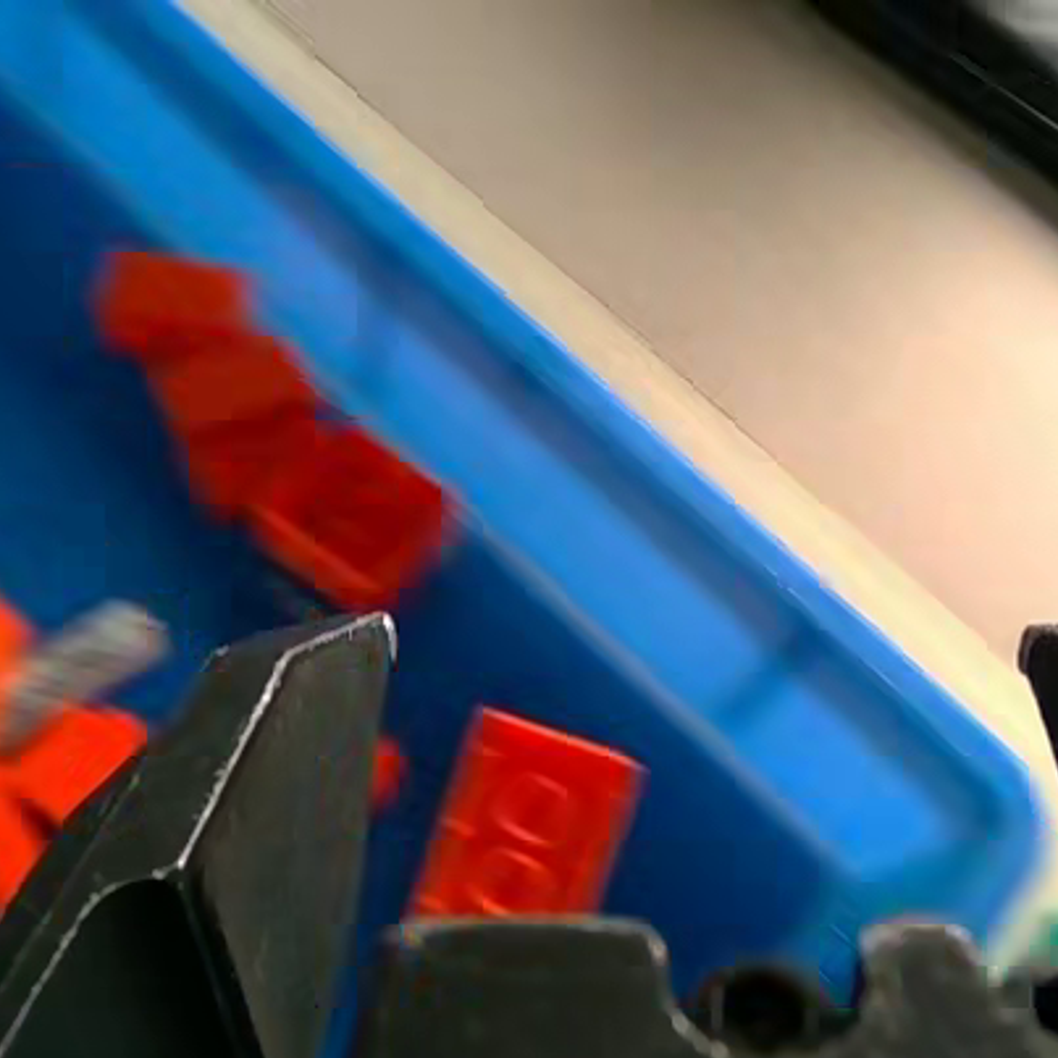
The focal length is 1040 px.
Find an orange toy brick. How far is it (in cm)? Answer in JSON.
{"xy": [536, 812], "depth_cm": 17.9}
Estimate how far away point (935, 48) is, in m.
0.316
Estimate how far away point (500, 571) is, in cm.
22.1
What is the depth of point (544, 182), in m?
0.281
